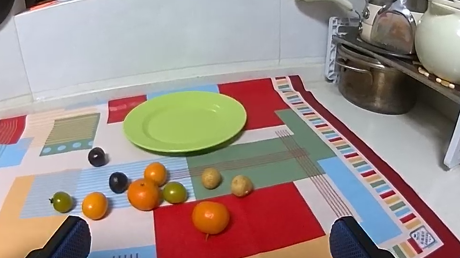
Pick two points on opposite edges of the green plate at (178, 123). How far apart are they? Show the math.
Physical size: about 21.6 cm
Edge pixels: (123, 125), (246, 119)
Size in the image = sqrt((246 - 123)^2 + (125 - 119)^2) = 123 px
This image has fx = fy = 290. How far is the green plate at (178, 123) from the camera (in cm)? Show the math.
Distance = focal length * physical size / size in the image = 290 * 21.6 / 123 = 50.9 cm
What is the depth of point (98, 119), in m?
0.570
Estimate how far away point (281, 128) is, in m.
0.502
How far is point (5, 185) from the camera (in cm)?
38.8
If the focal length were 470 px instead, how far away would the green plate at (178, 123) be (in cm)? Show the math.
Distance = focal length * physical size / size in the image = 470 * 21.6 / 123 = 82.5 cm
